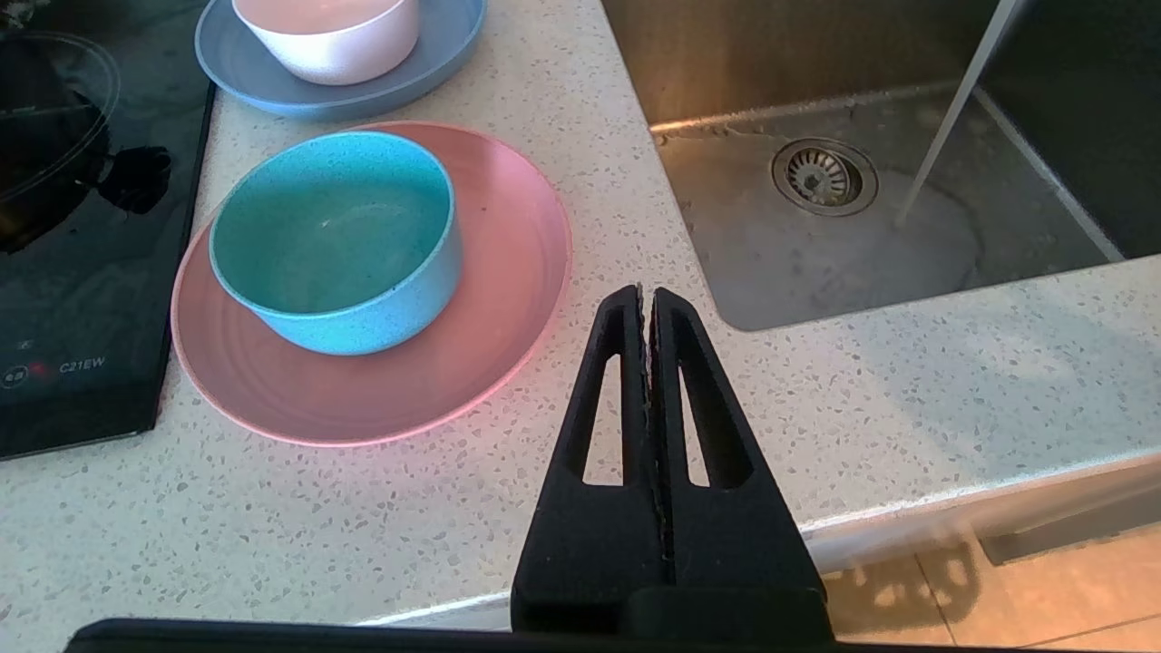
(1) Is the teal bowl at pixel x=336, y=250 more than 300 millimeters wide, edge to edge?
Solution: no
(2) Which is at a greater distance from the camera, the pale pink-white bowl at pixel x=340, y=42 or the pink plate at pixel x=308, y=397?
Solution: the pale pink-white bowl
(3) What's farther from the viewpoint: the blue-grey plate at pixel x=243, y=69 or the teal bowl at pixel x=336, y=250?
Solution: the blue-grey plate
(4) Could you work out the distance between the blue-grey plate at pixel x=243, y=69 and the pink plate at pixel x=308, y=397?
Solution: 250 millimeters
